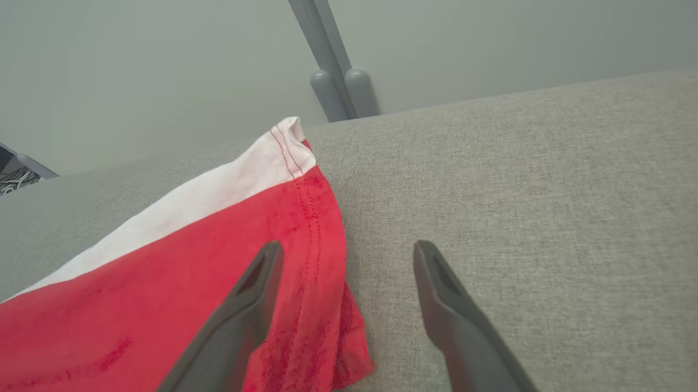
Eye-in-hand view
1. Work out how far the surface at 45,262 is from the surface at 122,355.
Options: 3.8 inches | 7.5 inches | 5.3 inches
7.5 inches
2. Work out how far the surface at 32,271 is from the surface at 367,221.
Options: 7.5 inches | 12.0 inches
12.0 inches
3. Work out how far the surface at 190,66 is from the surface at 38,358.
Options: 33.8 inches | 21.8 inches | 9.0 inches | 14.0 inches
21.8 inches
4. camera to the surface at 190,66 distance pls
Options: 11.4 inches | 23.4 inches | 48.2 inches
23.4 inches
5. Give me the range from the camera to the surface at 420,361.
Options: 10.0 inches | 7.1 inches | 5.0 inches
5.0 inches
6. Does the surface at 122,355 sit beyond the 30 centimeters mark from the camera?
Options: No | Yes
No
